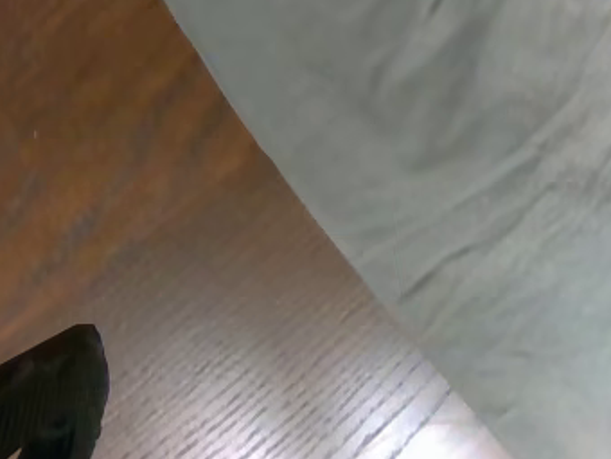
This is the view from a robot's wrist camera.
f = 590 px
TCP to the khaki garment at (572, 144) along tool axis (m):
0.176
the khaki garment at (572, 144) horizontal side vs hand:
right
